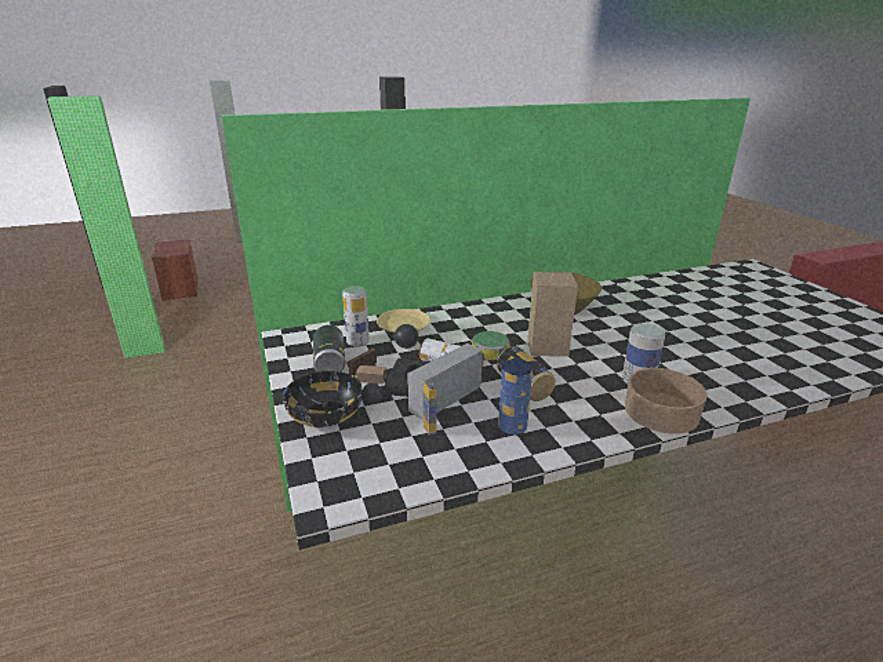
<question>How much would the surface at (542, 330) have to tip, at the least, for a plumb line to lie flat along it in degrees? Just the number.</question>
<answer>0</answer>
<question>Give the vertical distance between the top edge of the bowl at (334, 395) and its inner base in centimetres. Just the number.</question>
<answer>5</answer>
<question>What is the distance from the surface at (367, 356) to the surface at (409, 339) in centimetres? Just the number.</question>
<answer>11</answer>
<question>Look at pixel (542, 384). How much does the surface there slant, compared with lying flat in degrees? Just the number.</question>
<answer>89</answer>
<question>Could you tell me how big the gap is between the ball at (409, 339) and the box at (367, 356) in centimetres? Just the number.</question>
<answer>7</answer>
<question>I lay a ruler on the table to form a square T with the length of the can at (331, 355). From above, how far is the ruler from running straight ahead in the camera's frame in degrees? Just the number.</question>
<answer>79</answer>
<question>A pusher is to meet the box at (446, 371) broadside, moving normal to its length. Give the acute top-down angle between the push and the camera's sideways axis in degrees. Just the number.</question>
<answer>44</answer>
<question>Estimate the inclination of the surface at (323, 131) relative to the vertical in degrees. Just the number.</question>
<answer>0</answer>
